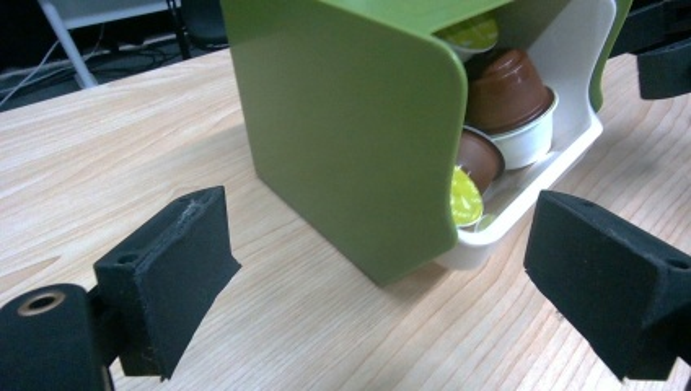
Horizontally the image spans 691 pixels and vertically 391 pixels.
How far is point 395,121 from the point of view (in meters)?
0.118

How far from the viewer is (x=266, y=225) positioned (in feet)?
0.704

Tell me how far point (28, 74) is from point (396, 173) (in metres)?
2.051

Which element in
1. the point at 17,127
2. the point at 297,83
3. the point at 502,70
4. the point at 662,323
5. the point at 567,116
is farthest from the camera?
the point at 17,127

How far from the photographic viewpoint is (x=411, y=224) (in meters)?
0.137

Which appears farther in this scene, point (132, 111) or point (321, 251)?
point (132, 111)

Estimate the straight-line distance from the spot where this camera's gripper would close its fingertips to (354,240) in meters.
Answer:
0.068

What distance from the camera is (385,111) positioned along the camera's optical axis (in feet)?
0.391

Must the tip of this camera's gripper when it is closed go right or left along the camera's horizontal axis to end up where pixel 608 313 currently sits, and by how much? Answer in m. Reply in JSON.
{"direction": "right", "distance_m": 0.040}

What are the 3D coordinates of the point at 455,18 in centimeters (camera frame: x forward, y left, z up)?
(10.7, -3.3, 5.4)

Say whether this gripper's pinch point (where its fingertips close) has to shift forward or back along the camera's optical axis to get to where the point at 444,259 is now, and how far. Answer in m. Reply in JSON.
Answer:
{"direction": "forward", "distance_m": 0.027}

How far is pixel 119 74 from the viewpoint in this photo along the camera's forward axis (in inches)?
62.98

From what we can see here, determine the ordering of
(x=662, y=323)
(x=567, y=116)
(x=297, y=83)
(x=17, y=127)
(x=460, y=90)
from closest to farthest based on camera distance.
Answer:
(x=662, y=323) < (x=460, y=90) < (x=297, y=83) < (x=567, y=116) < (x=17, y=127)

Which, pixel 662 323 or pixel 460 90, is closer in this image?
pixel 662 323

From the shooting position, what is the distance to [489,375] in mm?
156

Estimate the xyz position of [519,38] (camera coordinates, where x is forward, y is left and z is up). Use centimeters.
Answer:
(20.1, -9.9, 9.0)

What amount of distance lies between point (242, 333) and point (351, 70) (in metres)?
0.128

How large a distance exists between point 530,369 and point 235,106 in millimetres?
282

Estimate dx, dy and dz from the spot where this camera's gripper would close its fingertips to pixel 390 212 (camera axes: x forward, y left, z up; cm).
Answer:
(3.1, -0.9, 0.1)

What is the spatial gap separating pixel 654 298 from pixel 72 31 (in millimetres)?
2114

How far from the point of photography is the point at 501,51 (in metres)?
0.185

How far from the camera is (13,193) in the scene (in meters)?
0.229

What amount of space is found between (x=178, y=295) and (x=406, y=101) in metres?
0.082

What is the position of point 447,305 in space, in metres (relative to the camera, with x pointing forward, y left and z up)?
(0.180, -0.052, -0.056)

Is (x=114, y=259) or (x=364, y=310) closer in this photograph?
(x=114, y=259)

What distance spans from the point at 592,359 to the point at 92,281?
0.822 feet

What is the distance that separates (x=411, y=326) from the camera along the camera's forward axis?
0.563ft
